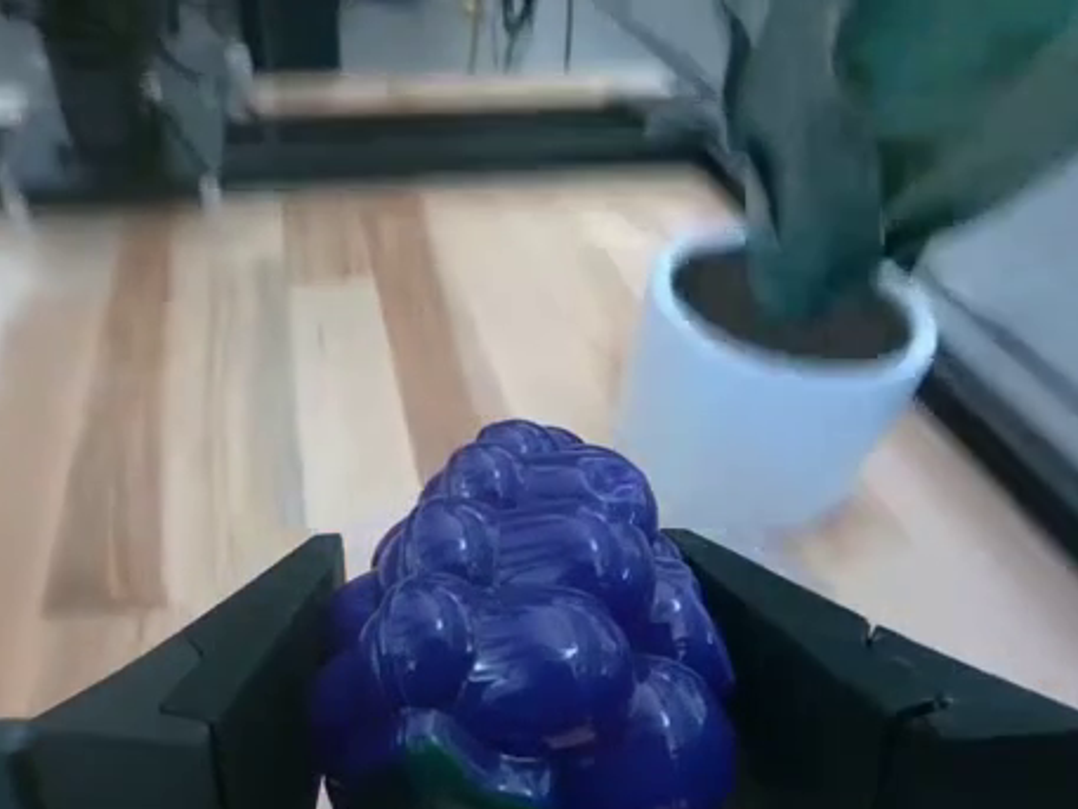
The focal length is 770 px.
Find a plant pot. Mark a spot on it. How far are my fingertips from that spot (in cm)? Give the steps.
Where the fingertips would meet: at (502, 561), depth ≈ 10.9 cm
Plant pot: at (758, 411), depth ≈ 24.4 cm
Forward = object depth - fingertip depth = 24.4 - 10.9 = 13.5 cm
Right of the fingertips ≈ 9.5 cm
Down from the fingertips ≈ -2.5 cm
Total distance = sqrt(forward^2 + right^2 + down^2) = sqrt(13.5^2 + 9.5^2 + (-2.5)^2) = 16.7 cm
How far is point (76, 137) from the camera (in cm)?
43.3
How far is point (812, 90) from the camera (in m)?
0.191
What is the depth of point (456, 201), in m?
0.459
